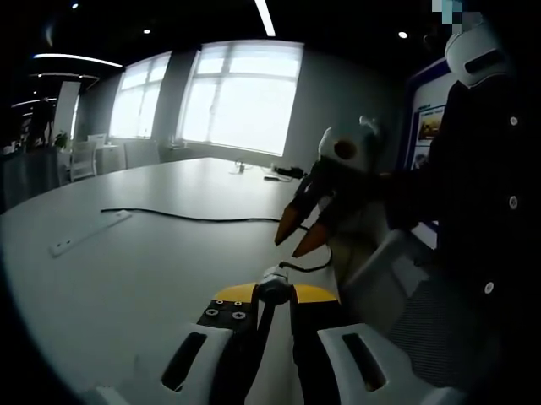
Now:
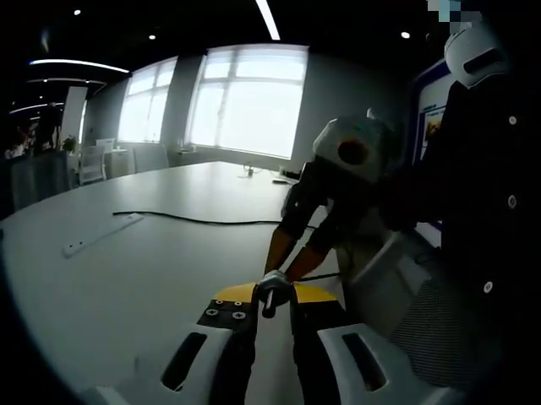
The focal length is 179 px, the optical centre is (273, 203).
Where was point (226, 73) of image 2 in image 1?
[220, 69]
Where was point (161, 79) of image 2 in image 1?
[153, 74]
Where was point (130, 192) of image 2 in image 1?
[120, 189]
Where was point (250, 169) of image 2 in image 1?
[241, 165]
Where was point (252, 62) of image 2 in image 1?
[246, 57]
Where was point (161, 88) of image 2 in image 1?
[153, 83]
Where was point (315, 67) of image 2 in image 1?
[310, 64]
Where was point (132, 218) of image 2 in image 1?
[120, 216]
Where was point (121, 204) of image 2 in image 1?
[110, 201]
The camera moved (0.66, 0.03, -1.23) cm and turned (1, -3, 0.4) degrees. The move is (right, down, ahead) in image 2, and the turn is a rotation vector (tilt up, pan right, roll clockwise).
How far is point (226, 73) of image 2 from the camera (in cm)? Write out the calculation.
Same point in image 1: (220, 69)
Lens distortion: too large to triangulate
Depth by eye ~ 220.2 cm
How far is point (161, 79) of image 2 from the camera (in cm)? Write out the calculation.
Same point in image 1: (153, 74)
Lens distortion: too large to triangulate
Depth by eye ~ 241.4 cm
